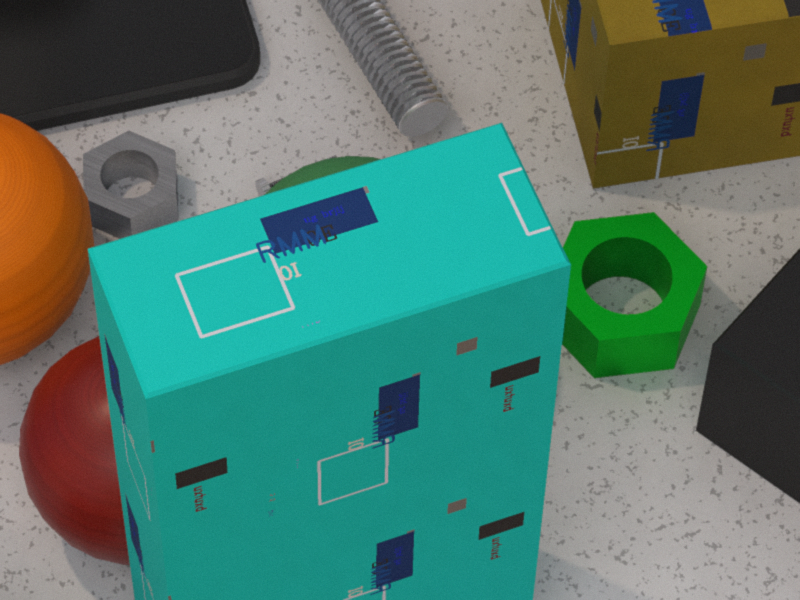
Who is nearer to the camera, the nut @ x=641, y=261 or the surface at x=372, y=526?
surface at x=372, y=526
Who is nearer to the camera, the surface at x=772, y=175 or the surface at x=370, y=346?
surface at x=370, y=346
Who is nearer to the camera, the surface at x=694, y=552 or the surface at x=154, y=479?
surface at x=154, y=479
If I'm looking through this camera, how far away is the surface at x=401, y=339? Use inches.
25.3
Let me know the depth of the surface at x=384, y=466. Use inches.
27.1
